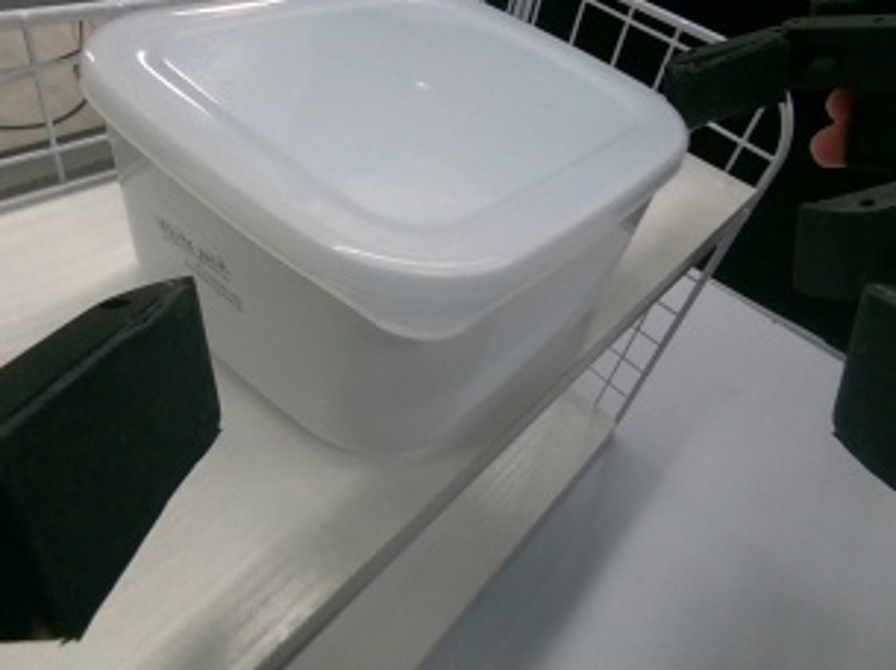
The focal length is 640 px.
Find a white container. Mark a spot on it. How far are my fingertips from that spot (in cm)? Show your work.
Where the fingertips would meet: at (538, 329), depth ≈ 11.2 cm
White container: at (398, 163), depth ≈ 12.7 cm
Forward = object depth − fingertip depth = 12.7 − 11.2 = 1.5 cm
Right of the fingertips ≈ -2.7 cm
Down from the fingertips ≈ -3.3 cm
Total distance = √(forward² + right² + down²) = √(1.5² + (-2.7)² + (-3.3)²) = 4.5 cm
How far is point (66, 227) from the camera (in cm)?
18.5
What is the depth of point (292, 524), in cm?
13.4
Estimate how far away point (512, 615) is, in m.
0.334
